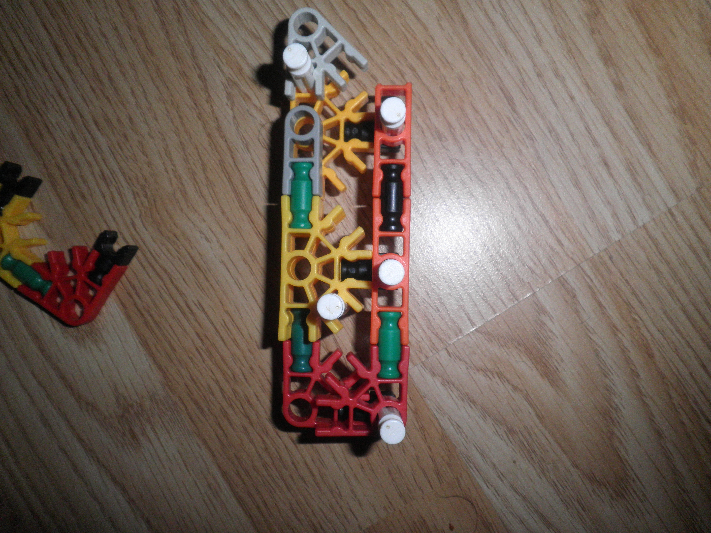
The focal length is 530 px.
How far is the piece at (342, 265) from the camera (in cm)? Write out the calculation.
Endpoints: (323, 16), (318, 435)
Physical size ≈ 11.3 cm
Size in the image = √((323 - 318)² + (435 - 16)²) = 419 px
Depth = focal length × physical size / size in the image = 530 × 11.3 / 419 = 14.3 cm
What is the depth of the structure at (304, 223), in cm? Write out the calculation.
Endpoints: (323, 16), (318, 436)
Physical size ≈ 11.3 cm
Size in the image = √((323 - 318)² + (436 - 16)²) = 420 px
Depth = focal length × physical size / size in the image = 530 × 11.3 / 420 = 14.3 cm
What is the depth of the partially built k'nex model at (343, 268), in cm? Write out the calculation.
Endpoints: (318, 13), (318, 435)
Physical size ≈ 11.4 cm
Size in the image = 435 - 13 = 422 px
Depth = focal length × physical size / size in the image = 530 × 11.4 / 422 = 14.3 cm
